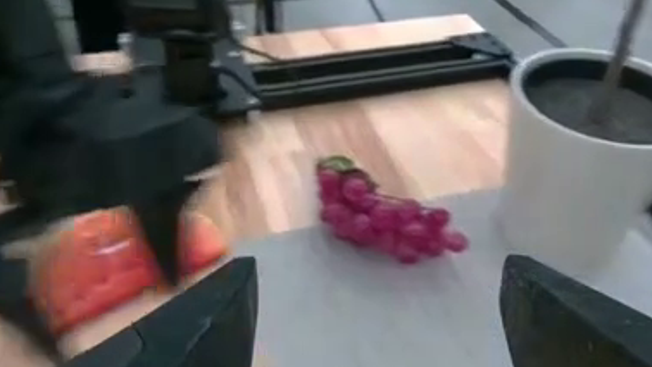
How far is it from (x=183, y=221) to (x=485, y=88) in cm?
45.3

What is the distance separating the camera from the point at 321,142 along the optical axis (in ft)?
1.905

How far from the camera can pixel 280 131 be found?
0.592 metres

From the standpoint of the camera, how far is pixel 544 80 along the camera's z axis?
1.435 feet

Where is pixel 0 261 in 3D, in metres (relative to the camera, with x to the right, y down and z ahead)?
(-0.142, 0.034, 0.242)

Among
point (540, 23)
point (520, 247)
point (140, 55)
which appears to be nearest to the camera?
point (520, 247)

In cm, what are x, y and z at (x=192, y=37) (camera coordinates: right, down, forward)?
(-12.6, -13.8, 52.6)

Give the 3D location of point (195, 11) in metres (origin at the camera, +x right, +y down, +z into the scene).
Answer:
(-0.115, -0.153, 0.494)

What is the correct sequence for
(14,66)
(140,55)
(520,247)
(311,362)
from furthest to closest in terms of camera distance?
(140,55)
(520,247)
(311,362)
(14,66)

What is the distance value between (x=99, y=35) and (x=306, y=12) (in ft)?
6.677

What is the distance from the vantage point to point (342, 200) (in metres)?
0.443

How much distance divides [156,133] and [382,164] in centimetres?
32.0

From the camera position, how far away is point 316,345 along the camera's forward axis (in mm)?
393

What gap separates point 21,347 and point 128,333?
1.222 ft

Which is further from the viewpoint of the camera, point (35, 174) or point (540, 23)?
point (540, 23)

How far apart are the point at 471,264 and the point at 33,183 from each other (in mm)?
325

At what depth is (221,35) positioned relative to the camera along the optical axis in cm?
53.2

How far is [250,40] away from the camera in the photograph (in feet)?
2.436

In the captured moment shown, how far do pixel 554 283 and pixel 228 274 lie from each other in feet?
0.178

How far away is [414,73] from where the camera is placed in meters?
0.660

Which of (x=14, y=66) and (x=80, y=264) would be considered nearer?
(x=14, y=66)

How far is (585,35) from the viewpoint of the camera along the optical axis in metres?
2.633

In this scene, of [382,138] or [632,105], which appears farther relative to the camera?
[382,138]
